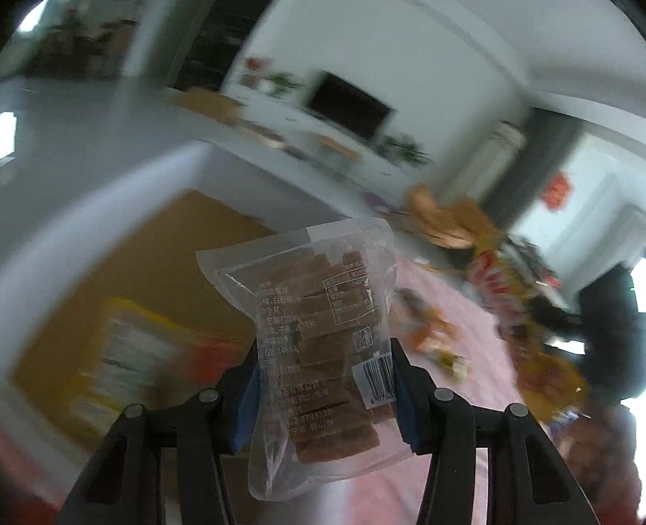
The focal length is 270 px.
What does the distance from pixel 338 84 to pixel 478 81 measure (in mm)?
1726

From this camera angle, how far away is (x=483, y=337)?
2.363ft

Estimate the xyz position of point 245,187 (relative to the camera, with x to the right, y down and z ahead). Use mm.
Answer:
(-151, -149, 493)

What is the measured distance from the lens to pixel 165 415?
0.213 feet

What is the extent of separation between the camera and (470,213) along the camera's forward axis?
242.0 cm

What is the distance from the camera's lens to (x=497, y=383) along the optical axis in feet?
1.896

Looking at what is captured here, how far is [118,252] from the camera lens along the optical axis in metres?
0.286

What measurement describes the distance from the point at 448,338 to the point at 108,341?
0.680 m

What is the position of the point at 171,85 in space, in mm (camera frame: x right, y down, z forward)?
(-1930, -2313, 2423)

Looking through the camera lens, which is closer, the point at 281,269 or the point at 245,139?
the point at 281,269

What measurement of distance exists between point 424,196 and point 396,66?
1671 mm

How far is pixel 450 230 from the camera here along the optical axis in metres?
2.018

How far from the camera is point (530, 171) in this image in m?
2.381

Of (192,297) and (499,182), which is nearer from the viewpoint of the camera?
(192,297)

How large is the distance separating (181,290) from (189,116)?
2599 millimetres

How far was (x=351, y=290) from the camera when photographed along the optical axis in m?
0.111

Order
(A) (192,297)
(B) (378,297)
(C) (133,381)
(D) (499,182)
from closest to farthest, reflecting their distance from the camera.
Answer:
1. (B) (378,297)
2. (C) (133,381)
3. (A) (192,297)
4. (D) (499,182)

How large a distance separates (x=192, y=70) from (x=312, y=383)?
144.85 inches

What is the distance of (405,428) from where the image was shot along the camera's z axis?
0.075 m

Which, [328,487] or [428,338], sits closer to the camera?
[328,487]

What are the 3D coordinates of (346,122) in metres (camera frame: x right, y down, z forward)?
(0.263, -1.622, 2.765)

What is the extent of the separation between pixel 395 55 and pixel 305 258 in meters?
3.299

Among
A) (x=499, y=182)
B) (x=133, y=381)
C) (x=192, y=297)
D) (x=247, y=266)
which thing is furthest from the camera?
(x=499, y=182)
